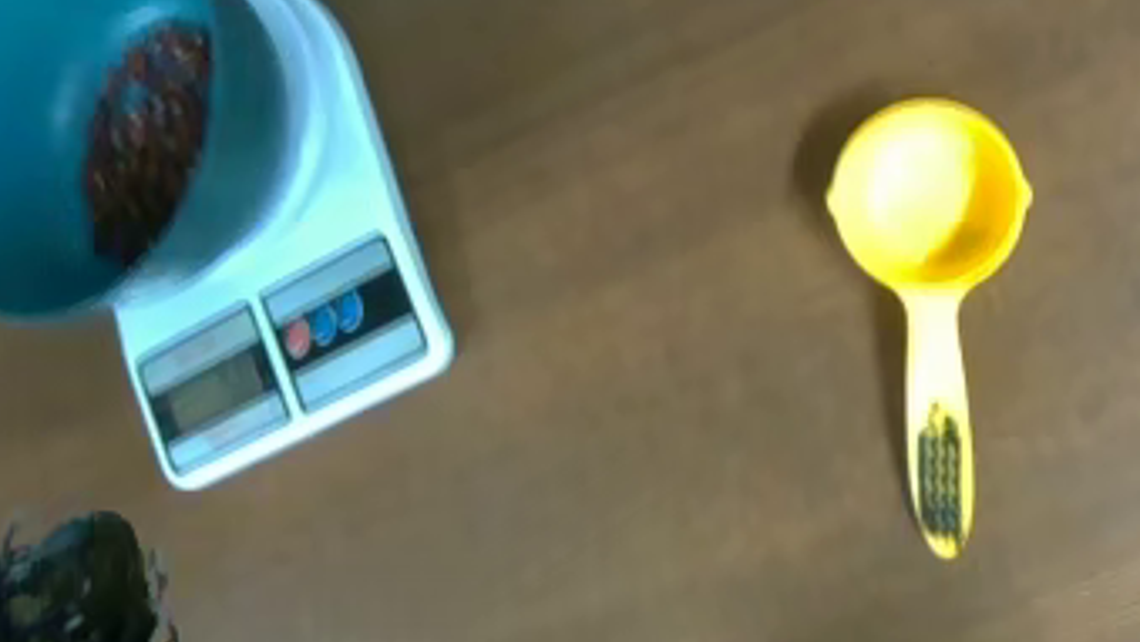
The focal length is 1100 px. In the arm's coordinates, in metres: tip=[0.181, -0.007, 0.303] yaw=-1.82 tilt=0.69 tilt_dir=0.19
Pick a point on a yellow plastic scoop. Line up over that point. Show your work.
Yellow plastic scoop: pixel (929, 196)
Spot straight below the gripper: (976, 435)
Gap right in the picture: about -0.011 m
Gap up in the picture: about 0.083 m
Picture right, in the arm's axes = (cos(yaw), sin(yaw)) = (cos(-1.82), sin(-1.82)) = (-0.247, -0.969)
Picture up, in the arm's axes = (-sin(yaw), cos(yaw)) = (0.969, -0.247)
Move = gap right * picture right + gap up * picture up = -0.011 * (-0.247, -0.969) + 0.083 * (0.969, -0.247) = (0.083, -0.010) m
Goal = tip + move = (0.181, -0.007) + (0.083, -0.010) = (0.264, -0.017) m
Distance to move = sqrt(0.083^2 + (-0.010)^2) = 0.084 m
Lined up before moving (within 0.02 m)? 0.084 >= 0.02, so no
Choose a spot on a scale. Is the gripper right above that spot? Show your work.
Scale: pixel (270, 344)
Spot straight below the gripper: (976, 435)
Gap right in the picture: about -0.294 m
Gap up in the picture: about 0.033 m
Picture right, in the arm's axes = (cos(yaw), sin(yaw)) = (cos(-1.82), sin(-1.82)) = (-0.247, -0.969)
Picture up, in the arm's axes = (-sin(yaw), cos(yaw)) = (0.969, -0.247)
Move = gap right * picture right + gap up * picture up = -0.294 * (-0.247, -0.969) + 0.033 * (0.969, -0.247) = (0.105, 0.277) m
Goal = tip + move = (0.181, -0.007) + (0.105, 0.277) = (0.286, 0.270) m
Distance to move = sqrt(0.105^2 + 0.277^2) = 0.296 m
Lined up (within 0.02 m)? 0.296 >= 0.02, so no
